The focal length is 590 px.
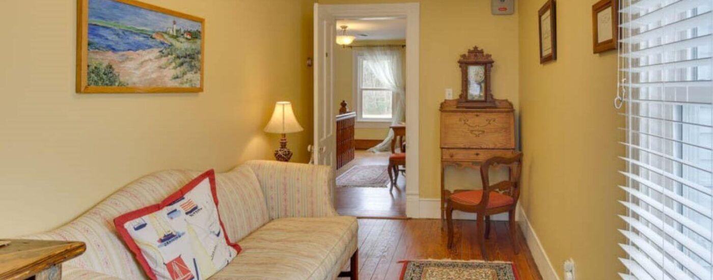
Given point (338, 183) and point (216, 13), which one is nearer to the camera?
point (216, 13)

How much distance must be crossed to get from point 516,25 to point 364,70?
272 inches

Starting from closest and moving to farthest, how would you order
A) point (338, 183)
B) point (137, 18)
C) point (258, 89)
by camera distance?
1. point (137, 18)
2. point (258, 89)
3. point (338, 183)

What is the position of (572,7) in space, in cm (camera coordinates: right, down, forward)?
(105, -65, 287)

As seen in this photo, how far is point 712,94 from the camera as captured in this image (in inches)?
51.2

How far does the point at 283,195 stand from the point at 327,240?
2.15ft

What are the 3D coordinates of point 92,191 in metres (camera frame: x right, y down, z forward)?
(-1.06, 0.21, 2.38)

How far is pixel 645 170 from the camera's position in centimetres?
180

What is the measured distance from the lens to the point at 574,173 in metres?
2.81

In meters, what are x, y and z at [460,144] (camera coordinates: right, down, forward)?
(0.86, 0.04, 4.88)

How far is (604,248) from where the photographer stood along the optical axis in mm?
2258

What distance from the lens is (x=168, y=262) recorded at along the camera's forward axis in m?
2.23

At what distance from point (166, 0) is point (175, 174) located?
0.85m

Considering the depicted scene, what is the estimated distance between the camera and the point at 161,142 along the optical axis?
9.39ft

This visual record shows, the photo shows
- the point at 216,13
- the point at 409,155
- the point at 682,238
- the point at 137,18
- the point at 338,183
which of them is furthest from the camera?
the point at 338,183

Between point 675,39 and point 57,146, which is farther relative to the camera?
point 57,146

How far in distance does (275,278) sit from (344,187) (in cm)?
488

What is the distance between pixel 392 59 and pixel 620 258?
32.9ft

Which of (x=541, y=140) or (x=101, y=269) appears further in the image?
(x=541, y=140)

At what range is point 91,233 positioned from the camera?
2139 mm

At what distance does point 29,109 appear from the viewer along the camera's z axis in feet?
6.68

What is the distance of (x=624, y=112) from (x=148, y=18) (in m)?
2.03

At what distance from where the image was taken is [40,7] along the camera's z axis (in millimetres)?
2076
